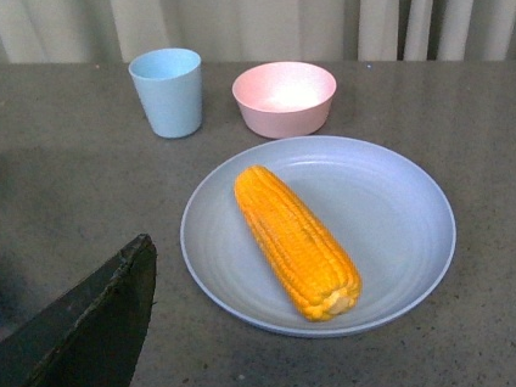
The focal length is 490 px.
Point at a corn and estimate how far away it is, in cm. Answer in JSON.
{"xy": [312, 265], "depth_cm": 33.8}
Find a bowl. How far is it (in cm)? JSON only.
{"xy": [285, 97], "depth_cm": 61.3}
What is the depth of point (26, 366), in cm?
6.4
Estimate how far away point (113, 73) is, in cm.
69.9
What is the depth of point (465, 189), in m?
0.47
